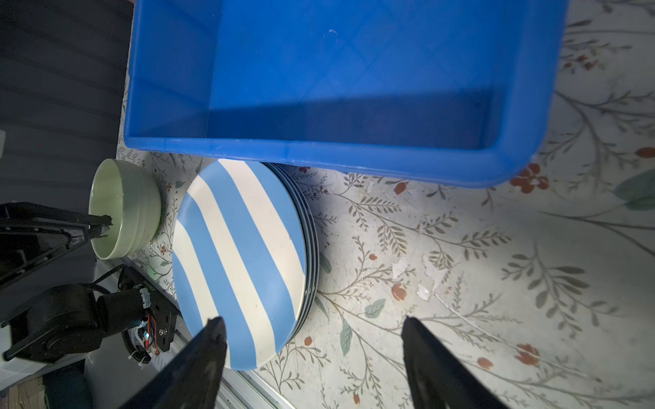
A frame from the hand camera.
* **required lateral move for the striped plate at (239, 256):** Left
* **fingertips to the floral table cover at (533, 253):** 5.9 inches
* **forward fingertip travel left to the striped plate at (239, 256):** 5.1 inches
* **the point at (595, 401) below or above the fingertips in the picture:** Below
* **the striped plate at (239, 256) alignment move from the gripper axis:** 3.1 inches left, 2.8 inches down
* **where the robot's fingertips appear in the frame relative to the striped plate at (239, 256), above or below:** Below
